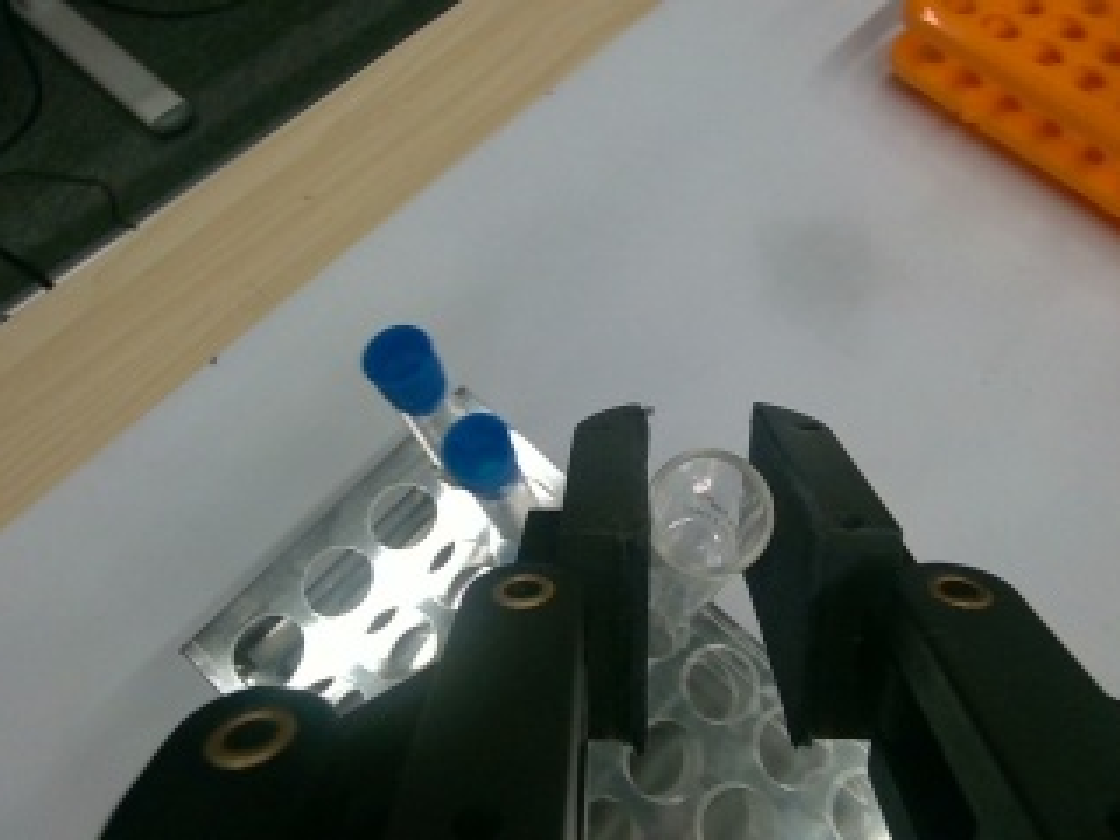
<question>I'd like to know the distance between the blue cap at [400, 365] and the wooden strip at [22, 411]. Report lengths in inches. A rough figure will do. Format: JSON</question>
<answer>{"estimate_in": 10}</answer>
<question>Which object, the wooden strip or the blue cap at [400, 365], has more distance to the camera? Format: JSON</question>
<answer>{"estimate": "wooden strip"}</answer>
